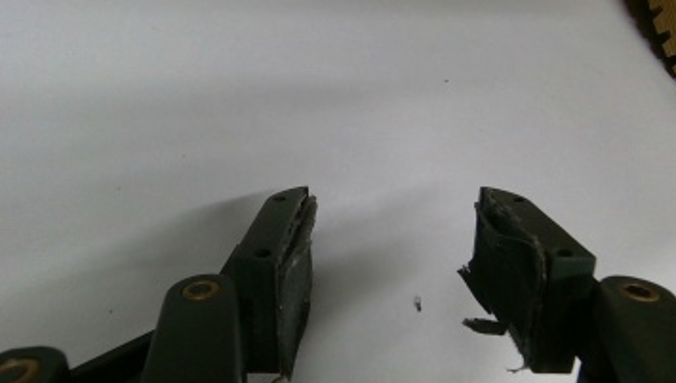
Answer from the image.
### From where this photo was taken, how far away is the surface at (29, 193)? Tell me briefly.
Estimated at 9.9 cm.

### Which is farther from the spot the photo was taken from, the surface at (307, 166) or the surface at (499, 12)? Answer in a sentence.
I'd go with the surface at (499, 12).

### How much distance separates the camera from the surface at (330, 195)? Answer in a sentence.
I'd say 13.1 cm.

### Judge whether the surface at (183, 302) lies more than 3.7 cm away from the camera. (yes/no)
Yes.

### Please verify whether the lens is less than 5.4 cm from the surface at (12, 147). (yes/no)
No.

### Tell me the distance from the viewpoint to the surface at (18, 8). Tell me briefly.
Somewhere near 11.3 cm.

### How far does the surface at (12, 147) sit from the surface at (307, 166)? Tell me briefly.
Around 7.4 cm.

